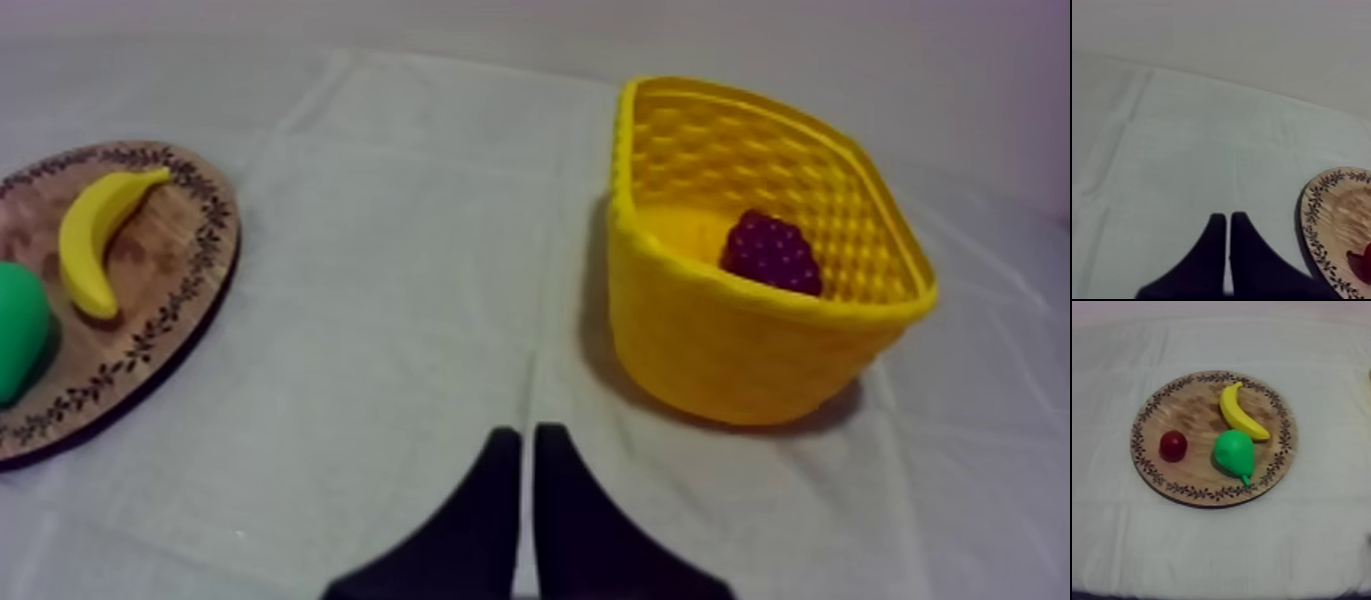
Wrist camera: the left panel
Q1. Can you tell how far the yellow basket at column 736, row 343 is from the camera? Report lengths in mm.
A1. The camera is 279 mm from the yellow basket at column 736, row 343.

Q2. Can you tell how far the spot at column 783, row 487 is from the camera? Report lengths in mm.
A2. The camera is 304 mm from the spot at column 783, row 487.

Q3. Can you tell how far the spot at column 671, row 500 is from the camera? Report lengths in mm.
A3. The camera is 295 mm from the spot at column 671, row 500.

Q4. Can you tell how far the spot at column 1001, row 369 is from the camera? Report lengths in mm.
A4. The camera is 389 mm from the spot at column 1001, row 369.

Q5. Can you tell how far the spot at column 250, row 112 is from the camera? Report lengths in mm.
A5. The camera is 517 mm from the spot at column 250, row 112.

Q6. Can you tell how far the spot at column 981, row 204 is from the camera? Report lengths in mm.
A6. The camera is 584 mm from the spot at column 981, row 204.

